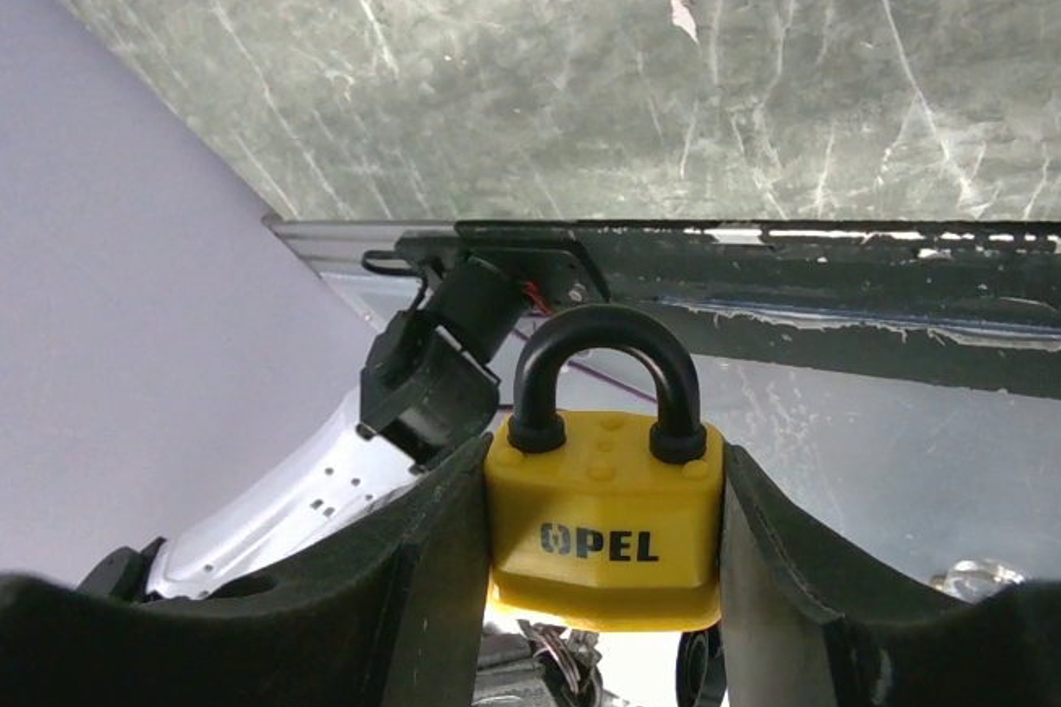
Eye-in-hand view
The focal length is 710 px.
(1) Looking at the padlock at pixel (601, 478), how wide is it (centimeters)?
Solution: 4.2
